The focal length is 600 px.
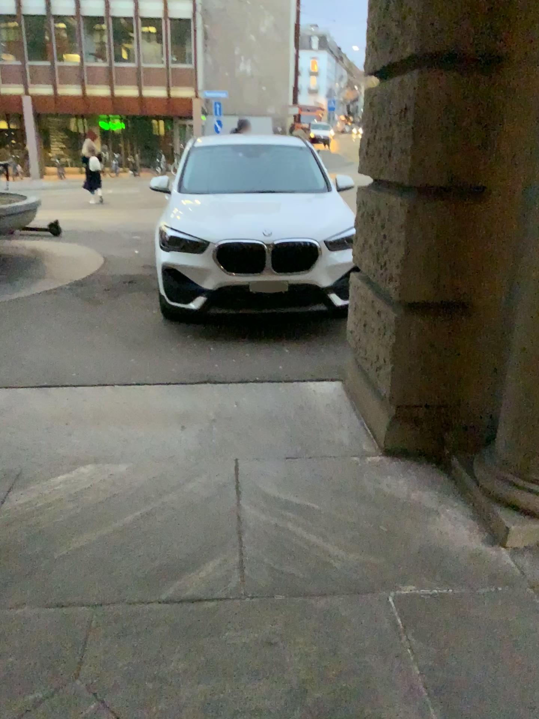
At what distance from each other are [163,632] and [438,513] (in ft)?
4.05

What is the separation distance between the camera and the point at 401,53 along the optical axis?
2572 millimetres

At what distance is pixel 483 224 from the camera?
263 centimetres

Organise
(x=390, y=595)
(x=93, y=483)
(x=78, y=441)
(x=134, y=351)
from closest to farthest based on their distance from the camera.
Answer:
1. (x=390, y=595)
2. (x=93, y=483)
3. (x=78, y=441)
4. (x=134, y=351)

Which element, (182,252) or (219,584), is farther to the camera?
(182,252)

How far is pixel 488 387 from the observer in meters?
2.85

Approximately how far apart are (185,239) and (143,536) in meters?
2.94

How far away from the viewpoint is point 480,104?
247 cm

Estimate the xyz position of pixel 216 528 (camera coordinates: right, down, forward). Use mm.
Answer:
(-208, 703, 2385)

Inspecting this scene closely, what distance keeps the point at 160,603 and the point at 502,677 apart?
1.07 meters

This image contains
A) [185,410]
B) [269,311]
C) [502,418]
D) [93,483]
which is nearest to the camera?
[502,418]

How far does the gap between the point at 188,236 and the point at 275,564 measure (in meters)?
3.17

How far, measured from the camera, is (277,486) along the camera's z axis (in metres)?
2.69

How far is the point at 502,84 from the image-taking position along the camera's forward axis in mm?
2441

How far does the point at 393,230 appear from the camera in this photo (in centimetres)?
279

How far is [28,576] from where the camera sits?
2.09 meters

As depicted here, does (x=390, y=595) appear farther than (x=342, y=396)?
No

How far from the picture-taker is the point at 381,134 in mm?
2889

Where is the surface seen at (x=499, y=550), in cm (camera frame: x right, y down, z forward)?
(87, 75, 226)

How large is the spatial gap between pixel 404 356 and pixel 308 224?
7.32 feet

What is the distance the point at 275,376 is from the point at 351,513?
5.49ft

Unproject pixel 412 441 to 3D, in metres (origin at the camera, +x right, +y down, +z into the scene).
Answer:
(0.71, 0.44, 2.96)

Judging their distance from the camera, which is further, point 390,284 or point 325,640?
point 390,284
